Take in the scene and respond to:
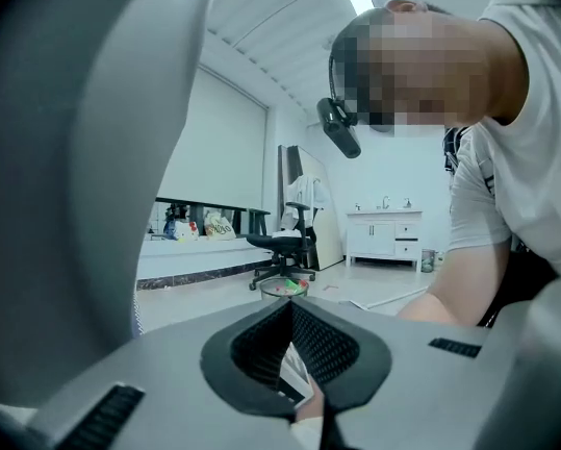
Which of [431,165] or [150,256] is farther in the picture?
[431,165]

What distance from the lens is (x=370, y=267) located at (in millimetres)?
2025

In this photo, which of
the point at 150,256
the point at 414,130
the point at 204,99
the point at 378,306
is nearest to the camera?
the point at 378,306

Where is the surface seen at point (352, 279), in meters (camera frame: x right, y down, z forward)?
(0.779, 0.604, 1.568)

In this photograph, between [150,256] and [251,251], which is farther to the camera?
[251,251]

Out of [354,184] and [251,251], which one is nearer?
[251,251]

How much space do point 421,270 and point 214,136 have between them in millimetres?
3136

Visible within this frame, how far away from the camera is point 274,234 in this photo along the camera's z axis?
1620 millimetres

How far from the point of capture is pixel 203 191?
1.667m

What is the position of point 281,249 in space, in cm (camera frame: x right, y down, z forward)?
(0.8, 21.8, 138.1)

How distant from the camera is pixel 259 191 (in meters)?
2.342

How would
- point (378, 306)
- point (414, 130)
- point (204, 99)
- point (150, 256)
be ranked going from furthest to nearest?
point (414, 130)
point (204, 99)
point (150, 256)
point (378, 306)

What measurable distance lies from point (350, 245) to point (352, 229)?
0.788ft

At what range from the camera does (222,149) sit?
182.3 cm

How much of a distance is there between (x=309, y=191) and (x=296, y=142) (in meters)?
1.576

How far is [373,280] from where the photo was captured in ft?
4.821

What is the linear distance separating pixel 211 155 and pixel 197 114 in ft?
1.803

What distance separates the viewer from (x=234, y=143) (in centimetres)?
195.9

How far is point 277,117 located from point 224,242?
215.7cm

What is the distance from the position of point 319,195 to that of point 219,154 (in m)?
1.315

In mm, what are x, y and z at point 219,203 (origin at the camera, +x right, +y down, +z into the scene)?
(-742, -255, 1826)

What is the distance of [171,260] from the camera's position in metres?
1.232

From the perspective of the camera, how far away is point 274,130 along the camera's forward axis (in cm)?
230.4
